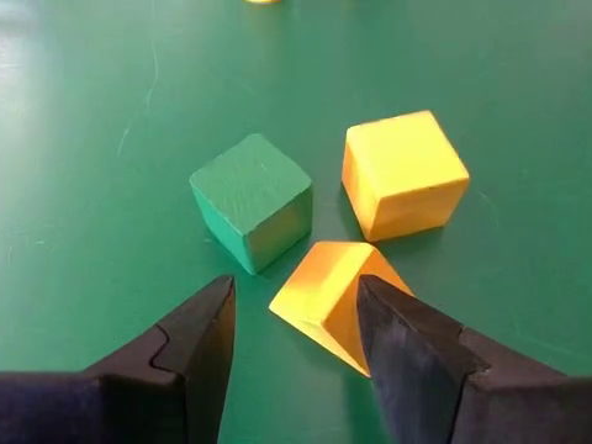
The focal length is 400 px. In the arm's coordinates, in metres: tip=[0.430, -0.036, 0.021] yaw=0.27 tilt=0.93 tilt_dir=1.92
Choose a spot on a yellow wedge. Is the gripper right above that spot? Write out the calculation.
Yellow wedge: at (329, 294)
Spot straight below the gripper: (302, 309)
Gap right in the picture ≈ 0.008 m
Gap up in the picture ≈ 0.003 m
Picture right, in the arm's axes = (cos(yaw), sin(yaw)) = (cos(0.27), sin(0.27)) = (0.964, 0.267)
Picture up, in the arm's axes = (-sin(yaw), cos(yaw)) = (-0.267, 0.964)
Move = gap right × picture right + gap up × picture up = 0.008 × (0.964, 0.267) + 0.003 × (-0.267, 0.964) = (0.007, 0.005) m
Target = tip + move = (0.430, -0.036) + (0.007, 0.005) = (0.437, -0.031) m
Distance to move = √(0.007² + 0.005²) = 0.009 m
Lined up (within 0.02 m)? 0.009 < 0.02, so yes
